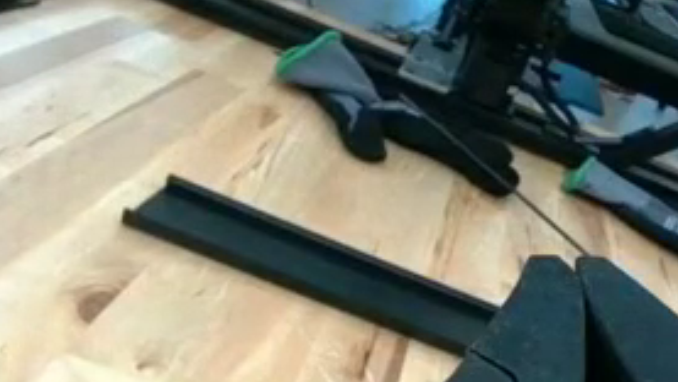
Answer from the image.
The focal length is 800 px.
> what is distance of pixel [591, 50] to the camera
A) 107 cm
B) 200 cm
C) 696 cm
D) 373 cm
A) 107 cm
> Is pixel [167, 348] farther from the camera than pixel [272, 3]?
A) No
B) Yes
A) No
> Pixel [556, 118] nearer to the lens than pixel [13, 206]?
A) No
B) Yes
A) No
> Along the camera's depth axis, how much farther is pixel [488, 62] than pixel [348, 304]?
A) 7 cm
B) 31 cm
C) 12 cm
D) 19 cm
B) 31 cm
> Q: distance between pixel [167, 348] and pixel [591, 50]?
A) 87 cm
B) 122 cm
A) 87 cm
